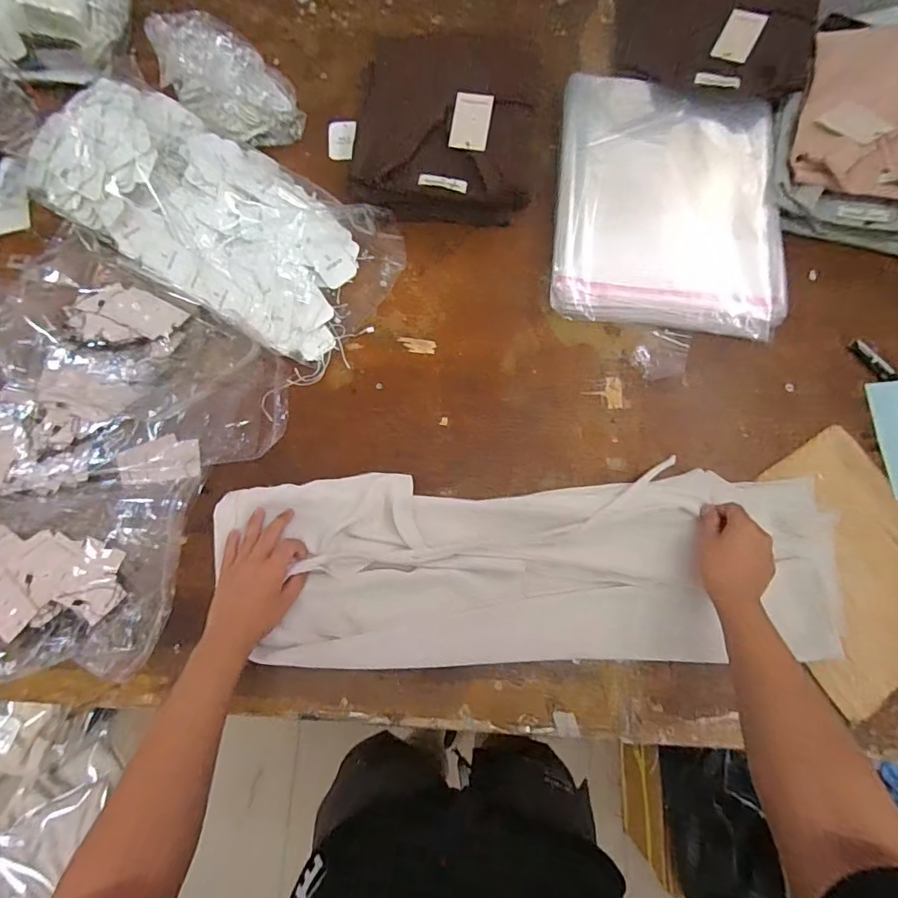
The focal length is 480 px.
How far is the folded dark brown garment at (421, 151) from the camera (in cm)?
70.1
